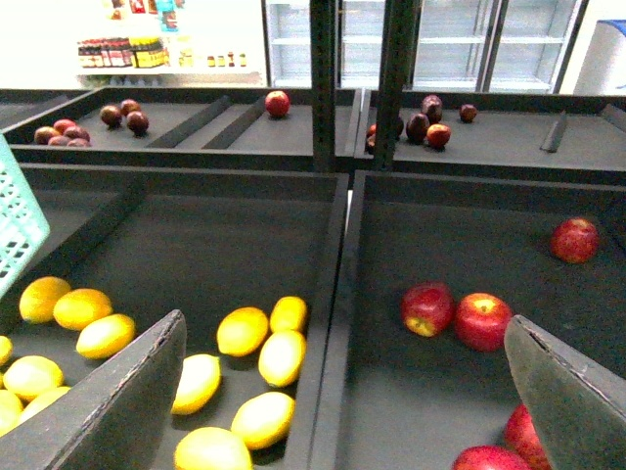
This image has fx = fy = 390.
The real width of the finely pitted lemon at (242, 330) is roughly 2.8 inches.
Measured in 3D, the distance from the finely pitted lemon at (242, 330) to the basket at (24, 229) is 14.8 inches.
